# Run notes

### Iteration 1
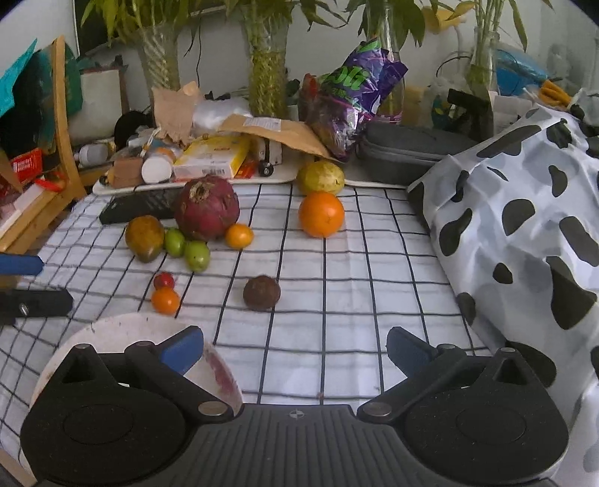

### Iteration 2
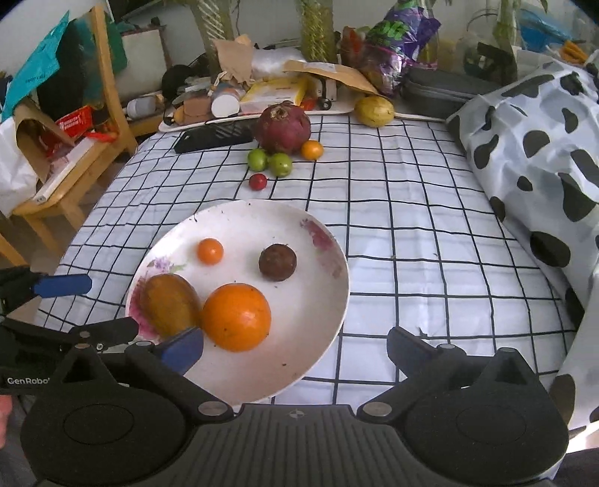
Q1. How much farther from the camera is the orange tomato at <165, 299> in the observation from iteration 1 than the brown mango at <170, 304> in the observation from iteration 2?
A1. 1.3 inches

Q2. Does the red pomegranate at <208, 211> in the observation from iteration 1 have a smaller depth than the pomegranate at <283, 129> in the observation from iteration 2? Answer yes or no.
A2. yes

